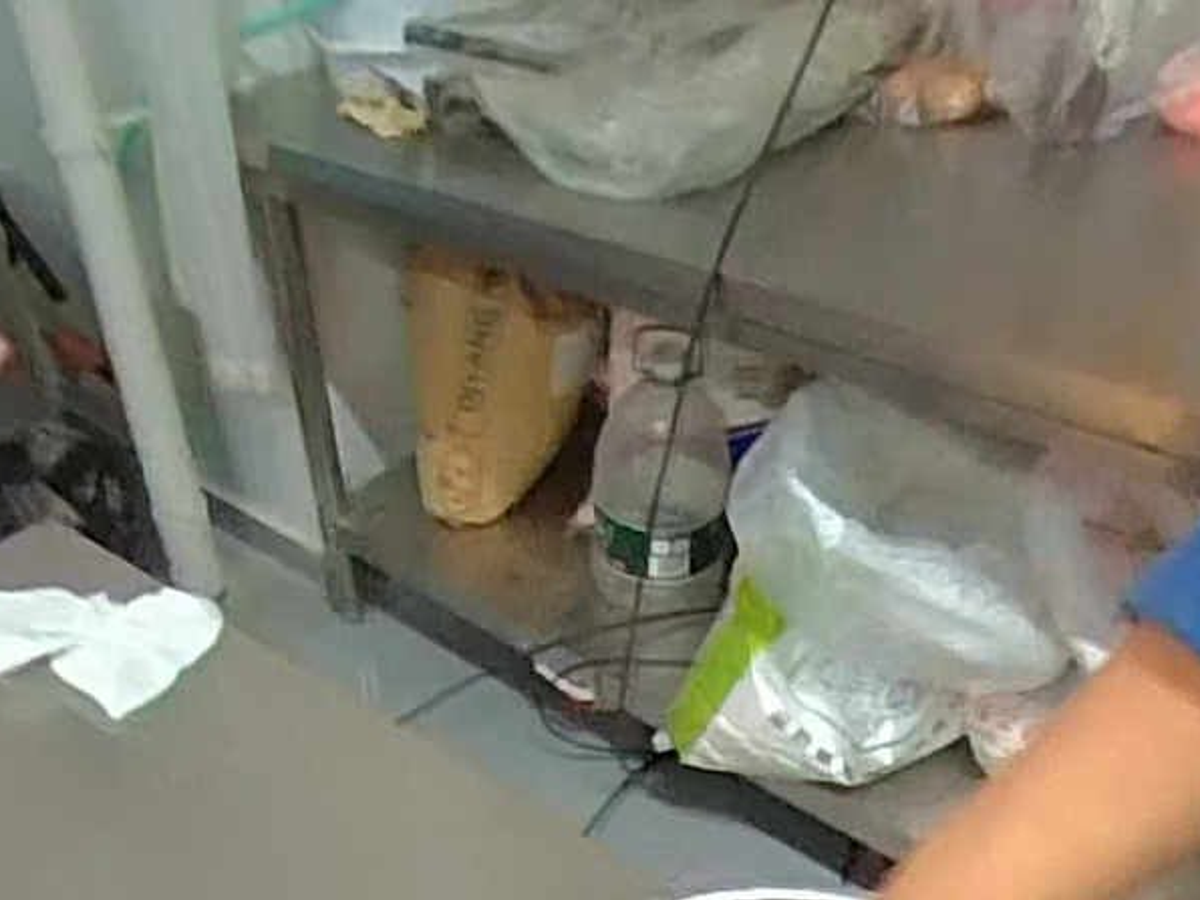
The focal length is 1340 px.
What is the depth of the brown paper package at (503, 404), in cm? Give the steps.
Opposite edges: (476, 260), (476, 526)
Real size ≈ 33.7 cm
Size in pixels = 526 − 260 = 266 px
Depth = focal length × real size / size in pixels = 1340 × 33.7 / 266 = 169.8 cm
